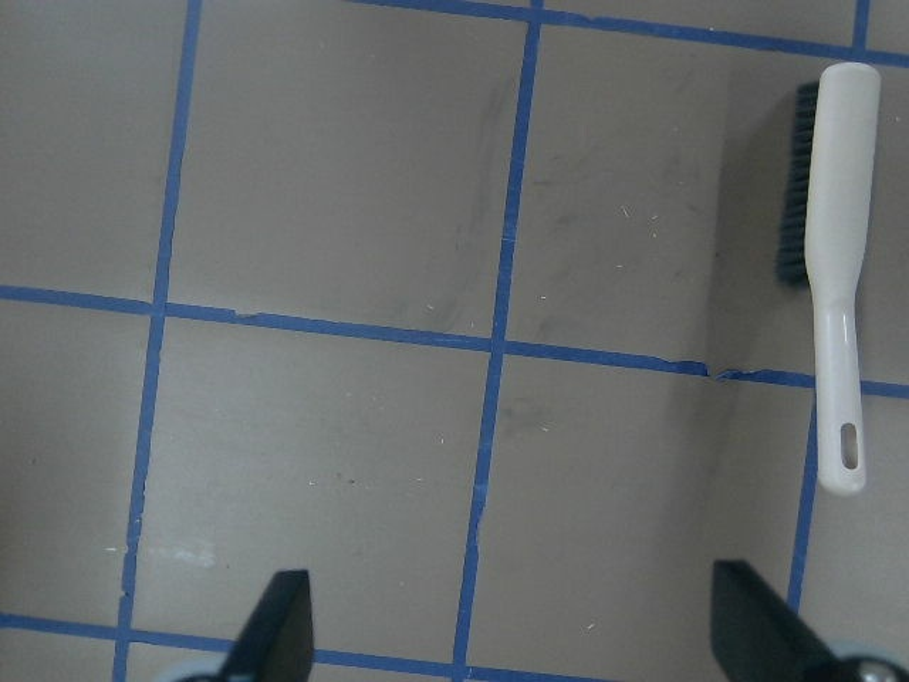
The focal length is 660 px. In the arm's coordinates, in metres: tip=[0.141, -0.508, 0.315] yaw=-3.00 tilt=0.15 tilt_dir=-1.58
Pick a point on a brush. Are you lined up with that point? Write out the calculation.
Brush: pixel (831, 272)
Going straight down, the gripper lands at: (469, 443)
Error right in the image ~ 0.234 m
Error up in the image ~ 0.109 m
Image right, in the arm's axes = (cos(yaw), sin(yaw)) = (cos(-3.00), sin(-3.00)) = (-0.990, -0.141)
Image up, in the arm's axes = (-sin(yaw), cos(yaw)) = (0.141, -0.990)
Move = error right * image right + error up * image up = 0.234 * (-0.990, -0.141) + 0.109 * (0.141, -0.990) = (-0.216, -0.141) m
New position = tip + move = (0.141, -0.508) + (-0.216, -0.141) = (-0.075, -0.649) m
Distance to move = sqrt((-0.216)**2 + (-0.141)**2) = 0.258 m
Lined up (within 0.02 m)? 0.258 >= 0.02, so no
